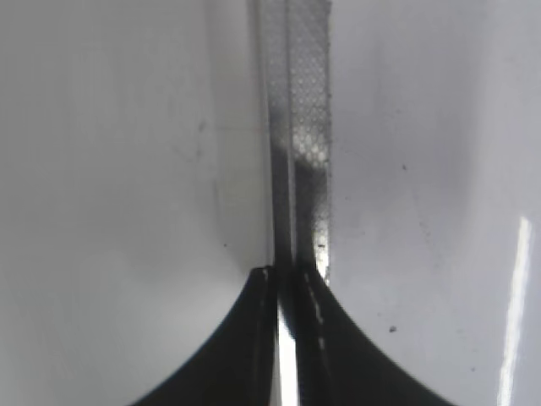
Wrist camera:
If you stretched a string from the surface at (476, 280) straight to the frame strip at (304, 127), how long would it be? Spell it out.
Seven centimetres
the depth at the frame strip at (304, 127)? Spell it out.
Eleven centimetres
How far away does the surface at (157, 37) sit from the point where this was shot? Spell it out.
Ten centimetres
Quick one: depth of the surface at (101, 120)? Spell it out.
Eleven centimetres
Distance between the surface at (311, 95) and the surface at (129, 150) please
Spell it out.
Five centimetres
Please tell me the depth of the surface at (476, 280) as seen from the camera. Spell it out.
Twelve centimetres
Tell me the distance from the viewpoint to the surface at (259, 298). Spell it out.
Ten centimetres
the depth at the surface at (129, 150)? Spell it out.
Eleven centimetres
